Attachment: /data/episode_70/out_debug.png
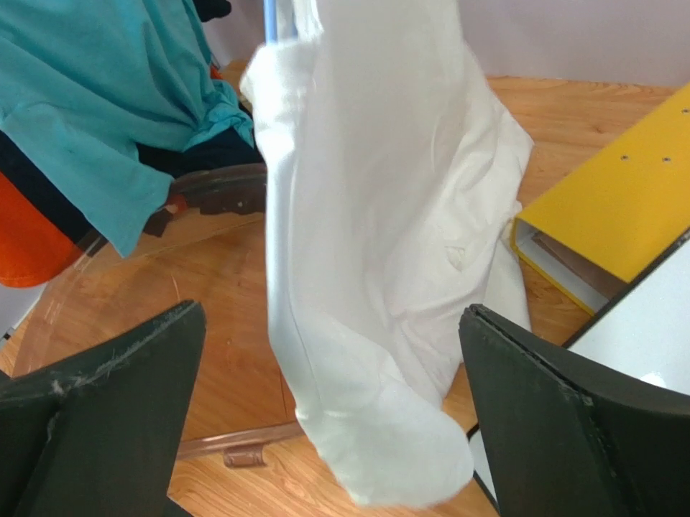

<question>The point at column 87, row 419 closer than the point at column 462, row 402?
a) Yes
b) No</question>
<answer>a)</answer>
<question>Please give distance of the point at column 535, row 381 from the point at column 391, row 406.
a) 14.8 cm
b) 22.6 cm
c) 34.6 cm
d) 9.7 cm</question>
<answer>d)</answer>
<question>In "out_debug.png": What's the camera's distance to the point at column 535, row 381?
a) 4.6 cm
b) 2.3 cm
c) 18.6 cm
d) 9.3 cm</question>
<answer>d)</answer>
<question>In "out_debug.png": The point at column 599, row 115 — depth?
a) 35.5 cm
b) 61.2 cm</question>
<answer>b)</answer>
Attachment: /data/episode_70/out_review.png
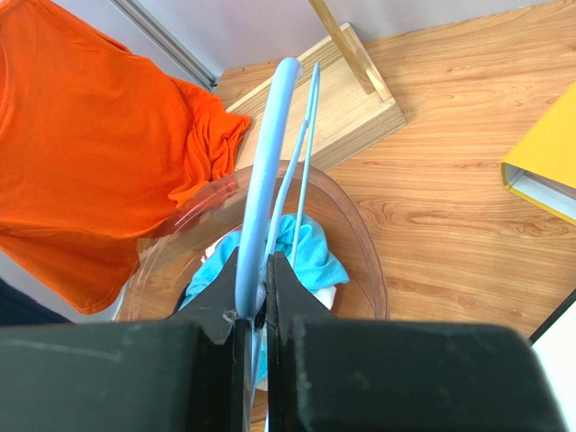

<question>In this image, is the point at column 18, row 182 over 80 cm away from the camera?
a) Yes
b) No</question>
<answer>b)</answer>
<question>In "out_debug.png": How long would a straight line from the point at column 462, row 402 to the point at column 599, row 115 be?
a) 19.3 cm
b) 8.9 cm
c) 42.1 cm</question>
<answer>c)</answer>
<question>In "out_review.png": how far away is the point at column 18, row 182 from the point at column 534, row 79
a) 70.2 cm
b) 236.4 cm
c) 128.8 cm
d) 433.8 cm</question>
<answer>a)</answer>
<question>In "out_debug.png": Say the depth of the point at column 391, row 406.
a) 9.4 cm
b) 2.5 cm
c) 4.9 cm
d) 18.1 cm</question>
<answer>d)</answer>
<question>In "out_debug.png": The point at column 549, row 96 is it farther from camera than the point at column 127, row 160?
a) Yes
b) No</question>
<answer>a)</answer>
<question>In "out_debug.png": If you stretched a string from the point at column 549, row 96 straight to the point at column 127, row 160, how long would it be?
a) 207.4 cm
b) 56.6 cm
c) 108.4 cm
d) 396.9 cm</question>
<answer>b)</answer>
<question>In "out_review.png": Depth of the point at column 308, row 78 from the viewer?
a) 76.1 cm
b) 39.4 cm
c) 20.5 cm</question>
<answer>a)</answer>
